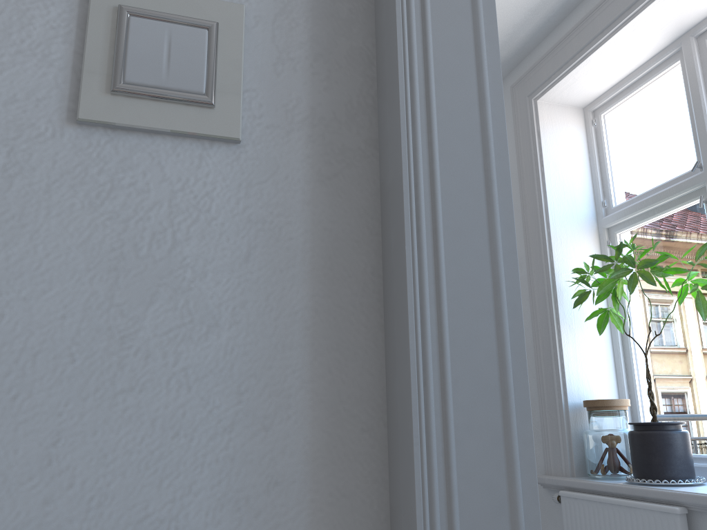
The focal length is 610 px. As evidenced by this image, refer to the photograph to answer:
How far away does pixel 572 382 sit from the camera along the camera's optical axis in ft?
9.47

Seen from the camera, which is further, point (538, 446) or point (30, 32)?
point (538, 446)

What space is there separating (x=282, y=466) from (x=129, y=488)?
0.11 m

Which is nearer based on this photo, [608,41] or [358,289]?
[358,289]

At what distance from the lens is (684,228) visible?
2710 millimetres

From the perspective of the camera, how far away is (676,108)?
2790mm

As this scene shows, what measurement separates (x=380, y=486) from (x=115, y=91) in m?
0.36

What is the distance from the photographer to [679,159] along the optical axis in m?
2.76

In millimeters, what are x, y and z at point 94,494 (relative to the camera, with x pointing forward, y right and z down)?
(408, -173, 150)

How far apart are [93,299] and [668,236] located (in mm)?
2864

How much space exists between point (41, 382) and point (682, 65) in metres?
3.04

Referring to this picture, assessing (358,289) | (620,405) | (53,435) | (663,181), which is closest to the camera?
(53,435)

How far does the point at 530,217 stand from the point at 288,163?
286 cm

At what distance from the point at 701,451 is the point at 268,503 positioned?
2.67 meters

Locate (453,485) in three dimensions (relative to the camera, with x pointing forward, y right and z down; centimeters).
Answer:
(44, 7, 15)

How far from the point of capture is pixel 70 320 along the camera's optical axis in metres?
0.43

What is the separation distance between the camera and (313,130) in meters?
0.53

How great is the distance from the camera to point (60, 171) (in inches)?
17.8

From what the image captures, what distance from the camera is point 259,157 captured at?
0.50m

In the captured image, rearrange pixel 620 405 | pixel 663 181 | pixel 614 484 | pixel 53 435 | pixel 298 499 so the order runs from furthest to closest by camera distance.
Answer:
pixel 663 181, pixel 620 405, pixel 614 484, pixel 298 499, pixel 53 435

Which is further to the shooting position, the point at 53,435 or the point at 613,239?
the point at 613,239

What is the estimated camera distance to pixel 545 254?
3060mm

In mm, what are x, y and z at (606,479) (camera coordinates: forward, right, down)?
(2619, 1082, 899)
